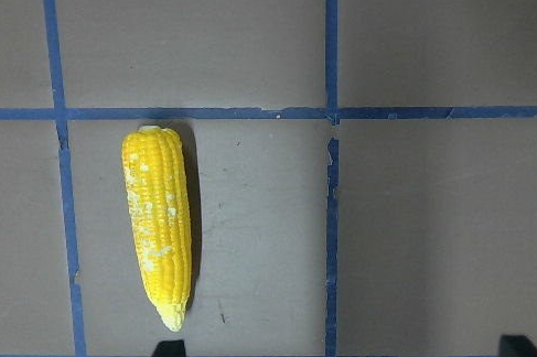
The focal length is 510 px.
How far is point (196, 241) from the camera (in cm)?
48.0
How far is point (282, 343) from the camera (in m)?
0.50
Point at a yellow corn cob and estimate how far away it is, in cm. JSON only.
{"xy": [152, 151], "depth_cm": 42.9}
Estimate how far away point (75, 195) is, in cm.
47.2
